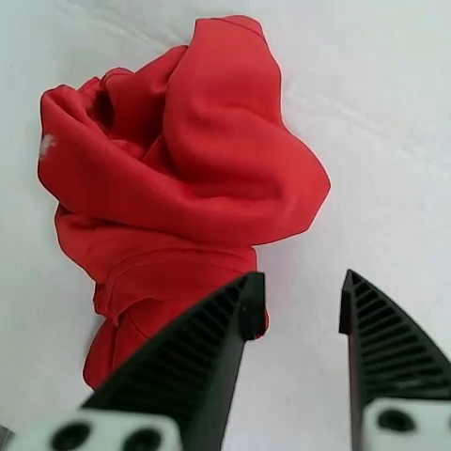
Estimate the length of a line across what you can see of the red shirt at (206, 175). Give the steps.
Physical size: about 14.4 cm
Edges: (60, 244), (292, 135)
Size in the image = sqrt((292 - 60)^2 + (244 - 135)^2) = 256 px
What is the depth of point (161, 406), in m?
0.082
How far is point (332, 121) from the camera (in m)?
0.242
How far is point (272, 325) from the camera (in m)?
0.258
